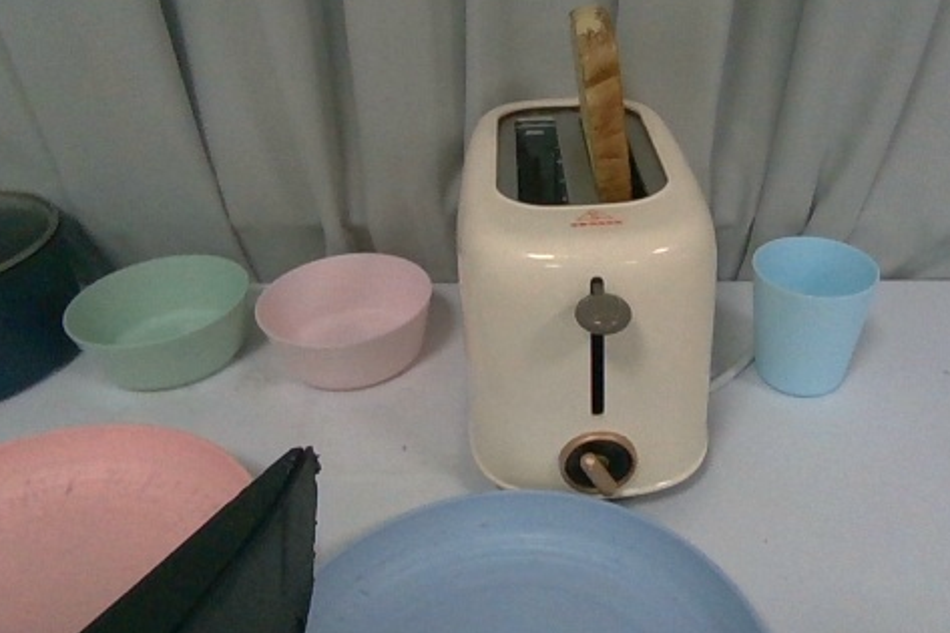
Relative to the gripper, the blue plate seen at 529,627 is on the left.
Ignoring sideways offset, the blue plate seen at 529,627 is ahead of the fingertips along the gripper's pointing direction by 15.8 centimeters.
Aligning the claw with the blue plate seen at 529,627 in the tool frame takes 1.7 centimeters to the left and 25.3 centimeters down.
